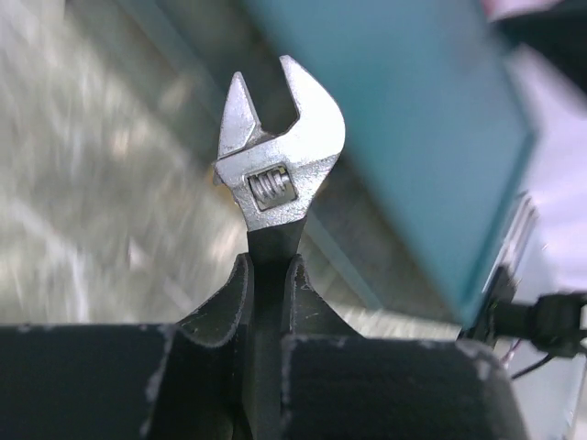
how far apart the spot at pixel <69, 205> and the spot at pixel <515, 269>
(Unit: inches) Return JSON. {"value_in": 29.1}
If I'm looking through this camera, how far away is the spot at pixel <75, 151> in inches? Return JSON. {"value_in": 9.9}
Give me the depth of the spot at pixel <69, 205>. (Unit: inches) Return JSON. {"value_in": 9.7}
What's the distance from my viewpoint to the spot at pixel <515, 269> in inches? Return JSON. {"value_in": 27.0}
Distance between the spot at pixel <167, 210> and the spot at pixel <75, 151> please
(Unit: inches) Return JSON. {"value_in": 3.0}
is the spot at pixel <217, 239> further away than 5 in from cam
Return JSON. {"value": true}
